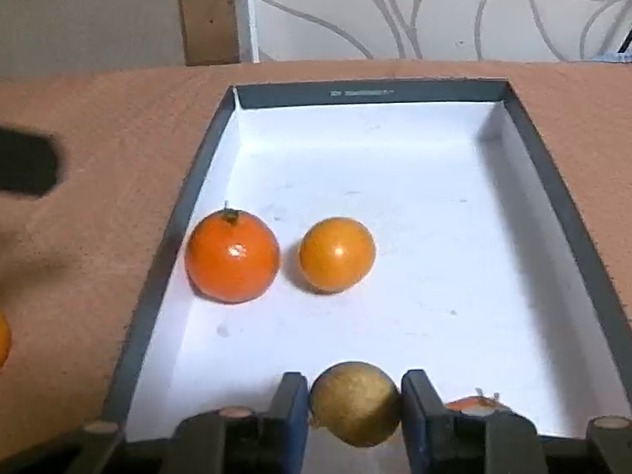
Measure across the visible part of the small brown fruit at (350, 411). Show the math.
Real span ≈ 1.9 cm
Edges: (335, 436), (379, 368)
Span in the image = √((379 - 335)² + (436 - 368)²) = 81 px
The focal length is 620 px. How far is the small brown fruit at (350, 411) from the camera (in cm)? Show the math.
Distance = focal length × real span / span in the image = 620 × 1.9 / 81 = 14.5 cm
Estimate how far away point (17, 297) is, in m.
0.28
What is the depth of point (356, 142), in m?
0.38
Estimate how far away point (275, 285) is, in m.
0.28
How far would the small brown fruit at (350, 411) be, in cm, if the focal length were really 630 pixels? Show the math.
Distance = focal length × real span / span in the image = 630 × 1.9 / 81 = 14.8 cm
